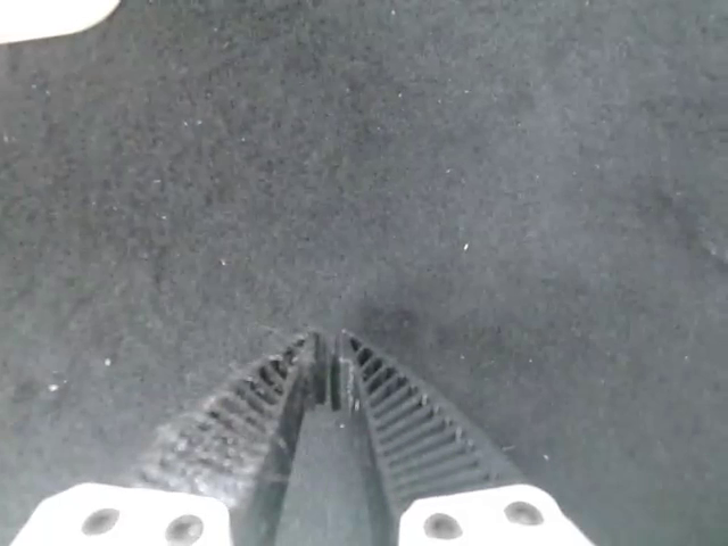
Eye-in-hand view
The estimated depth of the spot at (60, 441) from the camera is 14.2 centimeters.
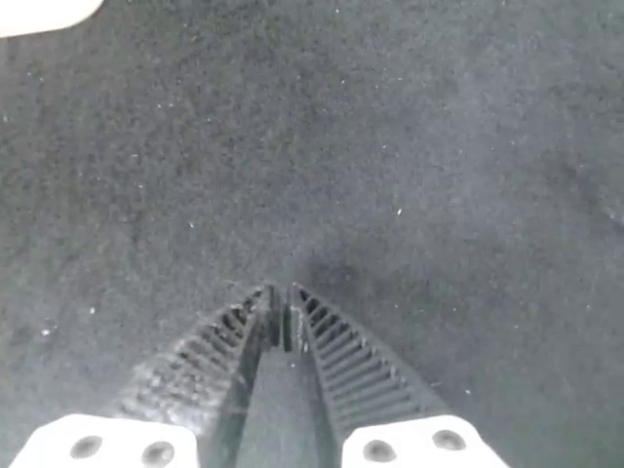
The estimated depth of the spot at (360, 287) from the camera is 14.2 centimeters.
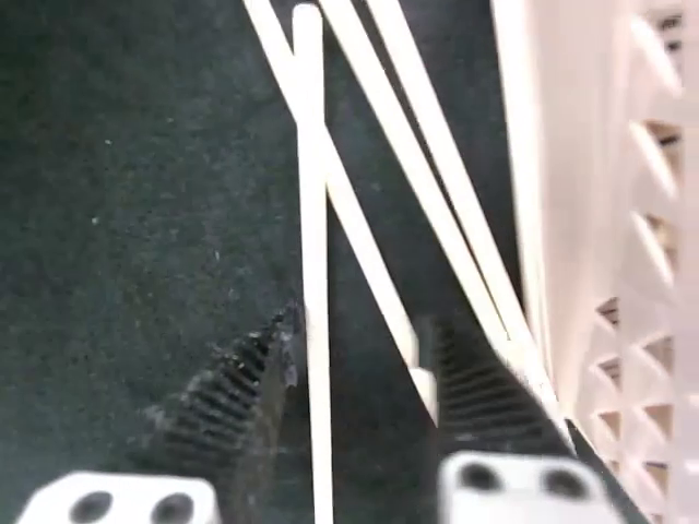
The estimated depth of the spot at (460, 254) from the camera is 13.3 centimeters.
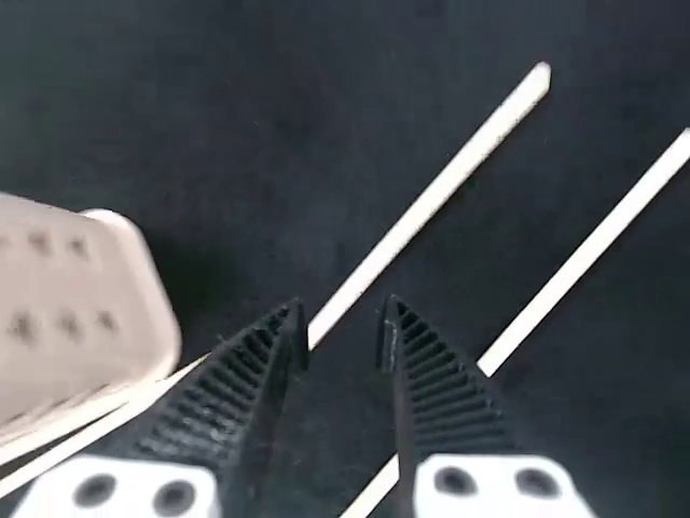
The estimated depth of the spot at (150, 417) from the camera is 8.8 centimeters.
